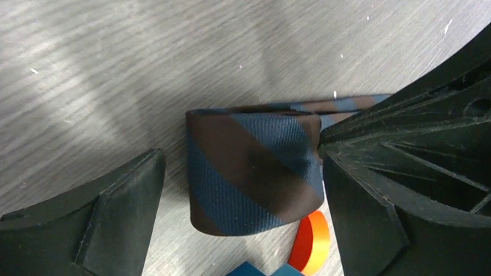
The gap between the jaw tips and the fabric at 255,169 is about 1.5 centimetres.
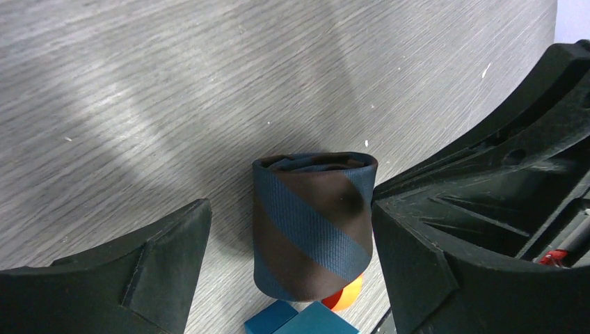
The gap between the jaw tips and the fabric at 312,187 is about 1.9 centimetres.
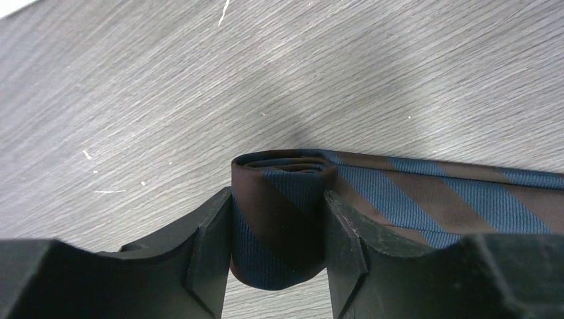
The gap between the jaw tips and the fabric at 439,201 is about 10.3 centimetres.
